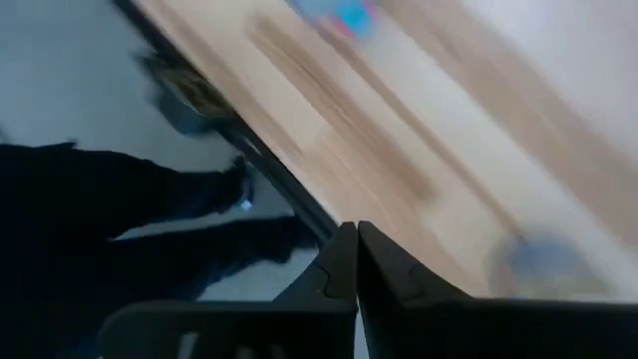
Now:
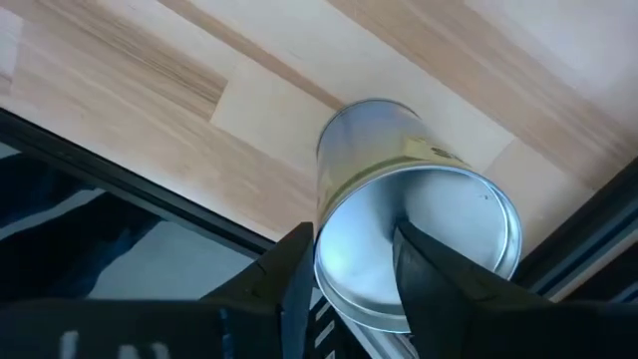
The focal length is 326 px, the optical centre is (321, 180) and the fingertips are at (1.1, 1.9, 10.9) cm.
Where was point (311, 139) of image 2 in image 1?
[483, 253]
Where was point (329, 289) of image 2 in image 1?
out of view
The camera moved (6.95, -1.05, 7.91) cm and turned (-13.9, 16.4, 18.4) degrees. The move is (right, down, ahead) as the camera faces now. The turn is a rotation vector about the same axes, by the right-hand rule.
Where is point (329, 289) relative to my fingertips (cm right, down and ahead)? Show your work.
Same point in image 1: out of view, so can't triangulate
Estimated depth ≈ 11.0 cm
Right of the camera = (x − centre x) × depth / focal length = (329 − 321) × 11.0 / 326 = 0.3 cm
Down from the camera = (y − centre y) × depth / focal length = (289 − 180) × 11.0 / 326 = 3.7 cm
Offset = (right, down, depth) − fingertips = (0.3, 3.7, 11.0) − (1.1, 1.9, 10.9) = (-0.8, 1.8, 0.1) cm
Would closing now pinch that exact spot? maybe
